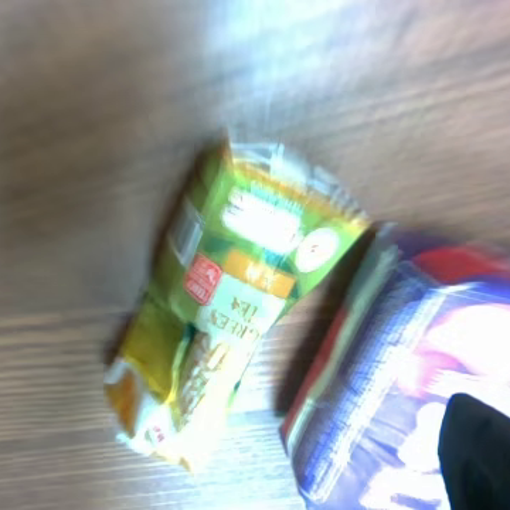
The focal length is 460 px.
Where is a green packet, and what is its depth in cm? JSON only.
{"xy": [268, 225], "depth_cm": 16.2}
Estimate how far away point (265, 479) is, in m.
0.27
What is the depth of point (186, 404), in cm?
19.3
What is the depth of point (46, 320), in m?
0.23
